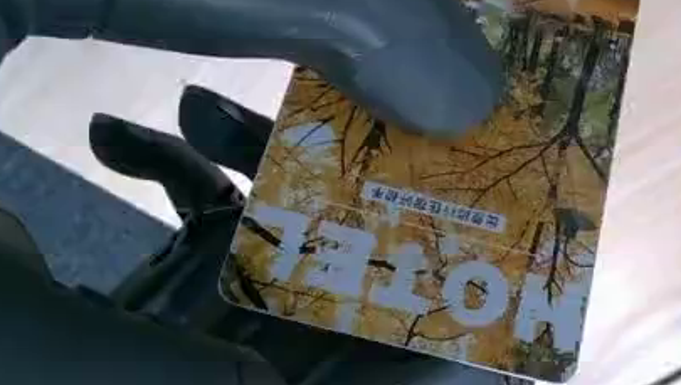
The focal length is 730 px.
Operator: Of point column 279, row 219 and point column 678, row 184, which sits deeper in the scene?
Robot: point column 678, row 184
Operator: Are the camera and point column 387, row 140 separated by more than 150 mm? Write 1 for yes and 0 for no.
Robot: 0
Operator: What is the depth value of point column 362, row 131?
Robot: 117 mm
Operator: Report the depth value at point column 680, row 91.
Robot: 224 mm
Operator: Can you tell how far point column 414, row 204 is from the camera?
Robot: 114 mm
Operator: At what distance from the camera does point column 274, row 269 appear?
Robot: 112 mm
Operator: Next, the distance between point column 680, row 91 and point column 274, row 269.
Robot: 170 mm
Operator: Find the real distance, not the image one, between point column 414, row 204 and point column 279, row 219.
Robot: 21 mm
